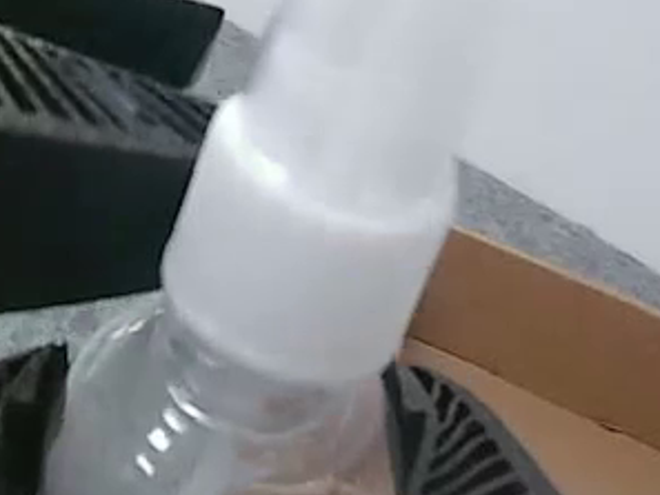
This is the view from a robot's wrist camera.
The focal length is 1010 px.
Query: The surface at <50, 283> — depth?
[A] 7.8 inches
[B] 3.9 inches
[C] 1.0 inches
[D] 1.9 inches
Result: B
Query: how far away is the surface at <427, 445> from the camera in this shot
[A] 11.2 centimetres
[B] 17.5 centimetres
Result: A
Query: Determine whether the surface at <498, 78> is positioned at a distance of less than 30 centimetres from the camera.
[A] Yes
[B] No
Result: B
